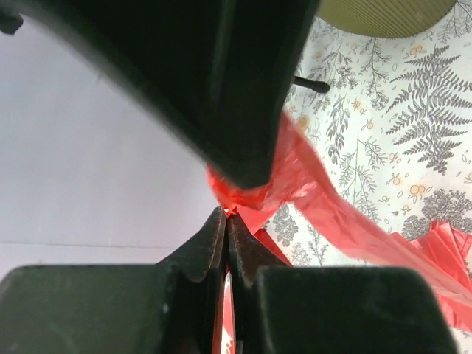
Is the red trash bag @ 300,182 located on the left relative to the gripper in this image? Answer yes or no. no
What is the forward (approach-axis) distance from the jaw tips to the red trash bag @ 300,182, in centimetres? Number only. 2.0
